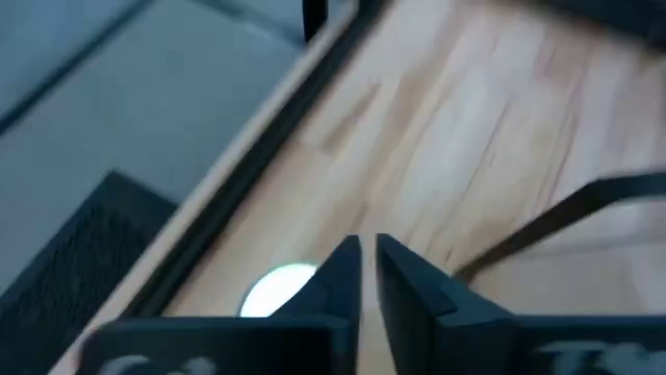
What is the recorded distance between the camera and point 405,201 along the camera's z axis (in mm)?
310

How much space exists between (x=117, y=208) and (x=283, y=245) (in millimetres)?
460

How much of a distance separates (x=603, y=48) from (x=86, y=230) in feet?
2.632

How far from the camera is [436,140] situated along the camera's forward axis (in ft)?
1.103

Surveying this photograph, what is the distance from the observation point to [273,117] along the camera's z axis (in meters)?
0.330

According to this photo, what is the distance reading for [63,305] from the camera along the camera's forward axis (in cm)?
53.3

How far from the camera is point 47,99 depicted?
4.708 feet

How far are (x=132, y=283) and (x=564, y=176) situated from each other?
397 mm

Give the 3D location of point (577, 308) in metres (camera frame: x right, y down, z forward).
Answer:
(0.167, 0.082, 0.231)

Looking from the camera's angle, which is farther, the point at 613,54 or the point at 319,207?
the point at 613,54

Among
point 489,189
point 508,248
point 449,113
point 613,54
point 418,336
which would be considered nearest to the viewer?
point 418,336

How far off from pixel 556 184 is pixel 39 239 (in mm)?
1543

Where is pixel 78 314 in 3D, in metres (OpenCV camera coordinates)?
(-0.408, 0.195, 0.527)

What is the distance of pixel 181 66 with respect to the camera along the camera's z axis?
1499 mm

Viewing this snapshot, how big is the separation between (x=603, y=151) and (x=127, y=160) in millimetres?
1459

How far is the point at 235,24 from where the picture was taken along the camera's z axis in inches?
63.11

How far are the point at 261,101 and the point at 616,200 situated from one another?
4.626 feet

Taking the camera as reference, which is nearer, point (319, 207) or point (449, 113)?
point (319, 207)

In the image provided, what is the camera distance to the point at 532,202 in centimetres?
31.0

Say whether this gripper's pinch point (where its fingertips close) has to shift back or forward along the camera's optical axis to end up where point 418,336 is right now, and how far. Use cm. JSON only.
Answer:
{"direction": "back", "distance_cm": 4.5}

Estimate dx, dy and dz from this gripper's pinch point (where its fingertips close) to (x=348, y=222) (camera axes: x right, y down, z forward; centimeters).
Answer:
(0.0, 0.9, 19.3)

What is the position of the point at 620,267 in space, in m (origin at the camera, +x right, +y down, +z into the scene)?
(0.206, 0.055, 0.242)

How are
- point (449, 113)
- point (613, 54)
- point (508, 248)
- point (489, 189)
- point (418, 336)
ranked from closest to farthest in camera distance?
1. point (418, 336)
2. point (508, 248)
3. point (489, 189)
4. point (449, 113)
5. point (613, 54)

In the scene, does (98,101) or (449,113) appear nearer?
(449,113)

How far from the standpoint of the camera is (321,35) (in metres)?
0.386

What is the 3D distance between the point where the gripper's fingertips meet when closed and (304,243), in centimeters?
19.1

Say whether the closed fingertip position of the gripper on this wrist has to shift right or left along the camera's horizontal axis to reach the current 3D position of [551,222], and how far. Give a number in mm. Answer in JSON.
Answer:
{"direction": "right", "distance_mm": 86}
